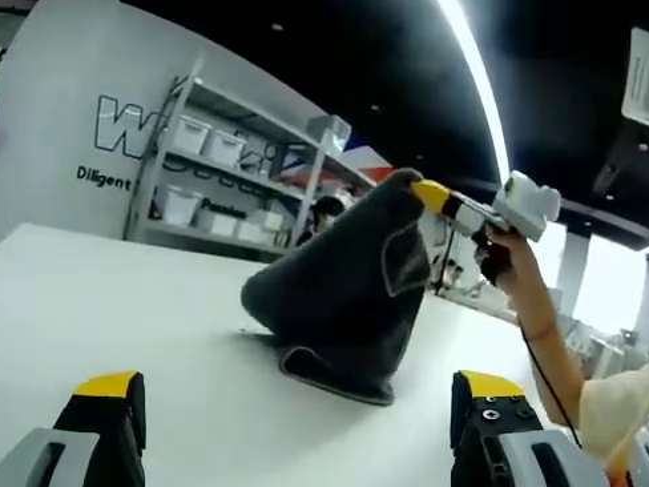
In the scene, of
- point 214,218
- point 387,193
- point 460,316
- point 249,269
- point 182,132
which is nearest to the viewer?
point 387,193

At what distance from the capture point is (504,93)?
2.400 metres

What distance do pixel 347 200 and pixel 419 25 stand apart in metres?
2.216

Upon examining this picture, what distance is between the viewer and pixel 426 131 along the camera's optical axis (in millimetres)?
3835

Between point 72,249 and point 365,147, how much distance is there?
181.17 inches

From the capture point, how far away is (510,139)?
3.299m

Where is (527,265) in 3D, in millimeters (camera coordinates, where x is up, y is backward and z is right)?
(-24, -286, 256)

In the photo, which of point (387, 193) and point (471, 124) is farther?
point (471, 124)

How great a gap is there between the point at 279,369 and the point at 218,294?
0.295 metres

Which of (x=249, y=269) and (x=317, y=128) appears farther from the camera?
(x=317, y=128)

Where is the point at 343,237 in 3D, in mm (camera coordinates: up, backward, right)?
(8, -357, 24)

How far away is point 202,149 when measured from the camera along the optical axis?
6.747 ft

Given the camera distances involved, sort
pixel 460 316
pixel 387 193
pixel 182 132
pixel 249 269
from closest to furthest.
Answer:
pixel 387 193, pixel 249 269, pixel 460 316, pixel 182 132

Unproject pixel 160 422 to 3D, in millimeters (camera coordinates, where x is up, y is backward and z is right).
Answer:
(-153, -174, -136)

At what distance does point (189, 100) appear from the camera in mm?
2143

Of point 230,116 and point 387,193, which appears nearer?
point 387,193

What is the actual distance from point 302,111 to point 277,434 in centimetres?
372.8

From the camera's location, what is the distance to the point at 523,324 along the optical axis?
29.7 centimetres

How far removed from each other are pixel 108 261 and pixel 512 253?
0.756m

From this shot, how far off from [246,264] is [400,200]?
2.787 feet

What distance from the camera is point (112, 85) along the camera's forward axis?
1619 millimetres

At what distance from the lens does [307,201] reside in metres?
2.795

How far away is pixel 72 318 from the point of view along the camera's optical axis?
0.796 feet
